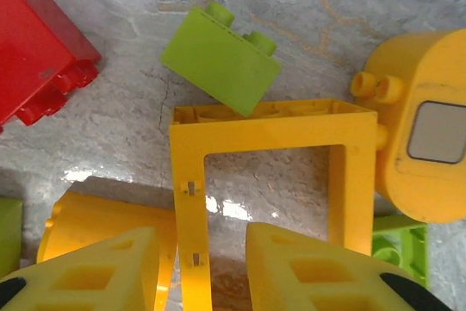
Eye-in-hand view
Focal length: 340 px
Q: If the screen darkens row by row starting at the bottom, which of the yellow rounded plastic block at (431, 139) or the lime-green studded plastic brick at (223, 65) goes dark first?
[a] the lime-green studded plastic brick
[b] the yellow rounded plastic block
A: b
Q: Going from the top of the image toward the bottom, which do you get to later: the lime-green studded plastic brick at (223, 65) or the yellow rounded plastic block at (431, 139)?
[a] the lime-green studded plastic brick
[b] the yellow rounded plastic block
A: b
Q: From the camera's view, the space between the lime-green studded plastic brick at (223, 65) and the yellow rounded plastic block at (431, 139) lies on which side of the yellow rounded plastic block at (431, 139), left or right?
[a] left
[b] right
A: a
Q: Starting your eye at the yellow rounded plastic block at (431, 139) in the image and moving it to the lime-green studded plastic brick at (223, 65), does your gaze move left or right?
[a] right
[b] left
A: b
